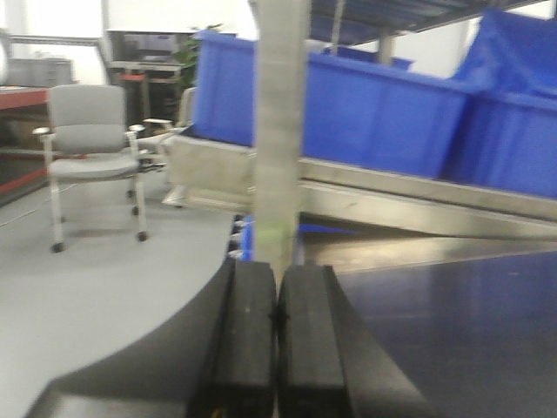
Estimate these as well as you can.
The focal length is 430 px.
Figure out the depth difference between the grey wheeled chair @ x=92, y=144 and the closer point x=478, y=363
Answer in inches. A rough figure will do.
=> 88
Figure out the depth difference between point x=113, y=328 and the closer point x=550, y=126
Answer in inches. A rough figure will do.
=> 41
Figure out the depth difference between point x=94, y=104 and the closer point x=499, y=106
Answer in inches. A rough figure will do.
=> 75
